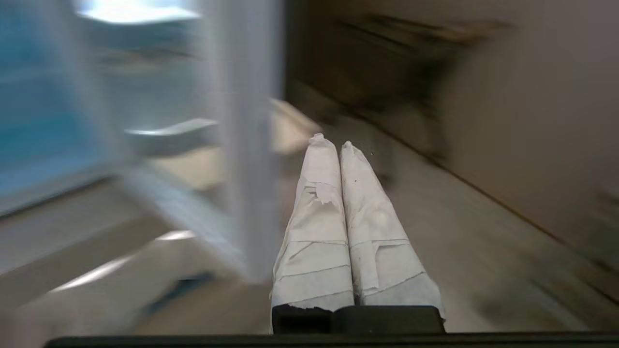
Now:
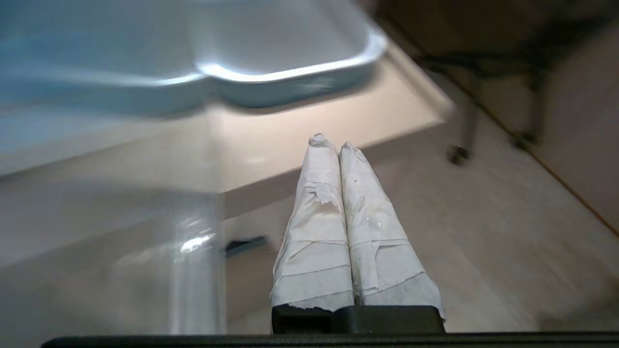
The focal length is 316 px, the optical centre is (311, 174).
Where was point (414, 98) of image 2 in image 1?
[292, 129]
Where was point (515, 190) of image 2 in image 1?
[436, 199]
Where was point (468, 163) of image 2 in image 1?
[393, 184]
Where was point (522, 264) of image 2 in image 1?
[454, 260]
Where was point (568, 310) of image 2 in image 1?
[500, 290]
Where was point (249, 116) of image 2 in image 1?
[166, 161]
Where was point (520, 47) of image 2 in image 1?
[407, 86]
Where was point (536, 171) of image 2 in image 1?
[449, 181]
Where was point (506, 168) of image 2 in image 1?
[424, 183]
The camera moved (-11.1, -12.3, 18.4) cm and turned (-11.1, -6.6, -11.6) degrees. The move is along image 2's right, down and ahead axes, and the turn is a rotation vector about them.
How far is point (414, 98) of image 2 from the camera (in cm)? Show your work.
Same point in image 1: (292, 129)
Lens distortion: small
With the camera's turn undone = (292, 129) rotated by (11.1, 6.6, 11.6) degrees = (345, 65)
Shift in x = 345 - 414 = -69 px
Pixels from centre = 345 - 311 = 34 px
Depth = (focal length * move right - pixels from centre * move ahead) / shift = (316 * (-11.1) - 34 * 18.4) / (-69) = (-3507.6 - 625.6) / (-69) = -4133.2 / (-69) = 59.9 cm
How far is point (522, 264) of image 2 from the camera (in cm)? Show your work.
Same point in image 1: (454, 260)
Lens distortion: small
With the camera's turn undone = (454, 260) rotated by (11.1, 6.6, 11.6) degrees = (478, 231)
Shift in x = 478 - 522 = -44 px
Pixels from centre = 478 - 311 = 167 px
Depth = (focal length * move right - pixels from centre * move ahead) / shift = (316 * (-11.1) - 167 * 18.4) / (-44) = (-3507.6 - 3072.8) / (-44) = -6580.4 / (-44) = 149.6 cm
